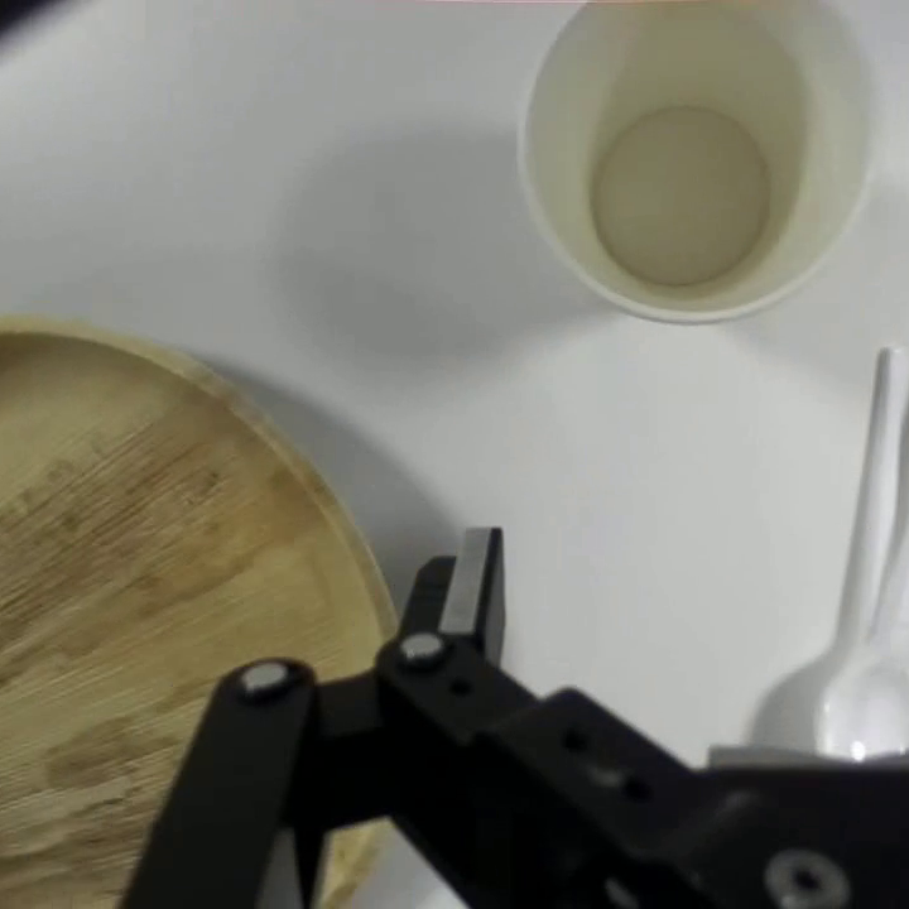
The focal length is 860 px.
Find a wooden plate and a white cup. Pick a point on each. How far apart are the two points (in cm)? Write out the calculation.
Wooden plate: pixel (63, 538), depth ≈ 32.0 cm
White cup: pixel (697, 118), depth ≈ 27.0 cm
Difference across the image ≈ 26.5 cm
Depth difference = 32.0 − 27.0 = 5.0 cm
Straight-line distance = √(difference across the image² + depth difference²) = √(26.5² + 5.0²) = 27.0 cm
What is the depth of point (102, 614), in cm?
32.3
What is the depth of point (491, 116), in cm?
28.8
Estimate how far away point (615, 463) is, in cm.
30.1
